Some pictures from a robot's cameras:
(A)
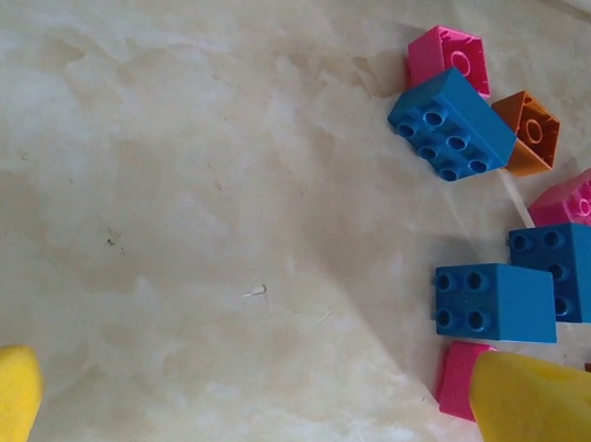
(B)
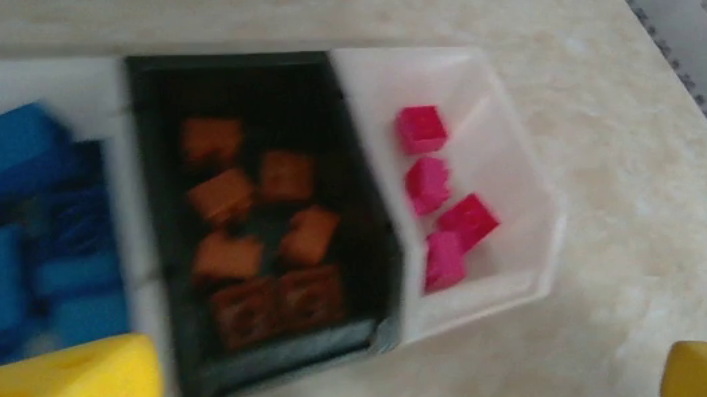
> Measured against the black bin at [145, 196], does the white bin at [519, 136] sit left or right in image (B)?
right
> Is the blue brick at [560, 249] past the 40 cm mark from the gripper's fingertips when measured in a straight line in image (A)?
nope
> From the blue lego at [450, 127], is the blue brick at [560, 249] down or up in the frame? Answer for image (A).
down
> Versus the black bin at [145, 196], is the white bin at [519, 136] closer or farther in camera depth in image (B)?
farther
